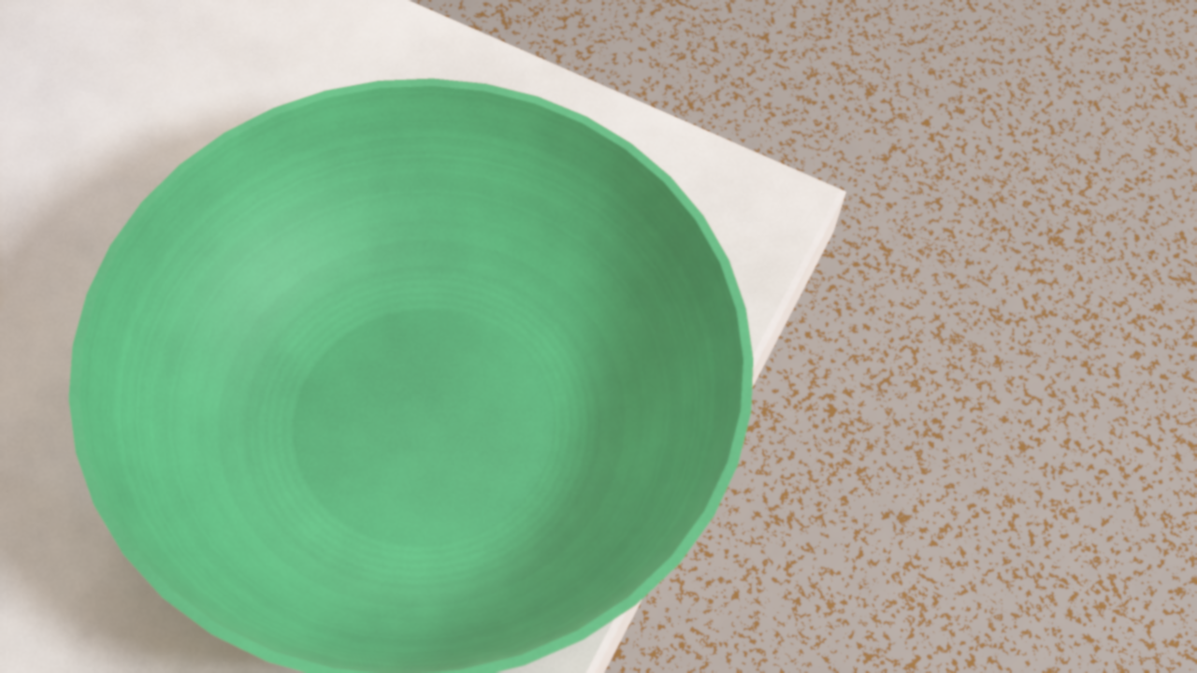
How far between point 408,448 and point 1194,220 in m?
1.281

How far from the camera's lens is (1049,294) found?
155.9 centimetres

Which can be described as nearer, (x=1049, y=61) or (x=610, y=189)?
(x=610, y=189)

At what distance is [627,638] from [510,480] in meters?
0.905

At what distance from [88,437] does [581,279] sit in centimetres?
16.0

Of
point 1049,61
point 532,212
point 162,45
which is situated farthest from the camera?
point 1049,61

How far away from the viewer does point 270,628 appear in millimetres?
449

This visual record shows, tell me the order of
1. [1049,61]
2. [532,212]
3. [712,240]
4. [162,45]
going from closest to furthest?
[712,240] < [532,212] < [162,45] < [1049,61]

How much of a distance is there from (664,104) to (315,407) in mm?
1170

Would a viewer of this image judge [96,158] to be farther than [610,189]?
Yes

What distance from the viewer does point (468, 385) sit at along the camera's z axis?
518mm

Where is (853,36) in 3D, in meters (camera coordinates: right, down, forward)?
(0.263, -0.309, 1.695)

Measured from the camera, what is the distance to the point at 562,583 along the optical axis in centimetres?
47.4

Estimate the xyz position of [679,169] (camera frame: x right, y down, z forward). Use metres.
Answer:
(0.028, -0.057, 0.565)

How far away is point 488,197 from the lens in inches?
20.91

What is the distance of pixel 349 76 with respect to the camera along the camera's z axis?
1.896ft

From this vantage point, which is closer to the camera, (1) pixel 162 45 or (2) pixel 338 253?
(2) pixel 338 253

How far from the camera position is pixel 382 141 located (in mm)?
524

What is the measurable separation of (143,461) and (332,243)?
97 mm

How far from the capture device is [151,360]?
1.611 feet

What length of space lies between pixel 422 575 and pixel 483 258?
0.355 feet

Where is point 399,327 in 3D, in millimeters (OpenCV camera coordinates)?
(-64, -3, 527)

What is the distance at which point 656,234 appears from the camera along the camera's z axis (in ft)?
1.670
